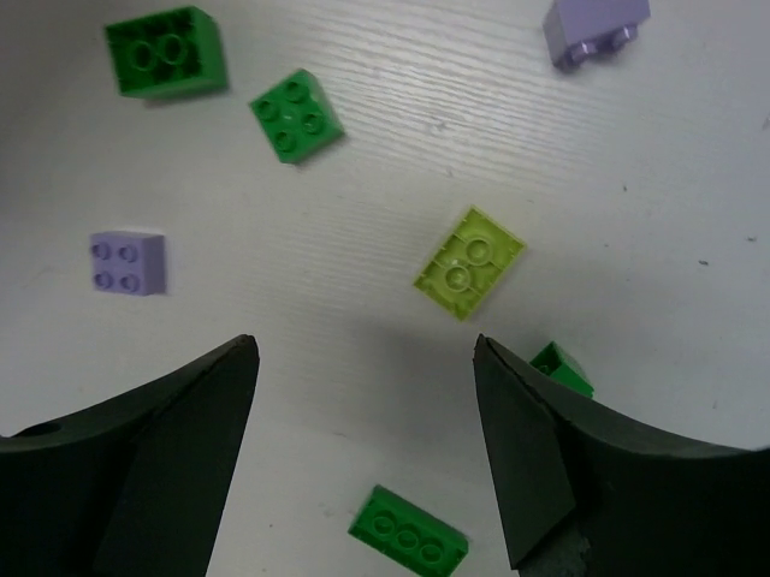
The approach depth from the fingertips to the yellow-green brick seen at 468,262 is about 7 centimetres.
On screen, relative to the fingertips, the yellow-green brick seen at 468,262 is higher.
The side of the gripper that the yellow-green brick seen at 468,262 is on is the right.
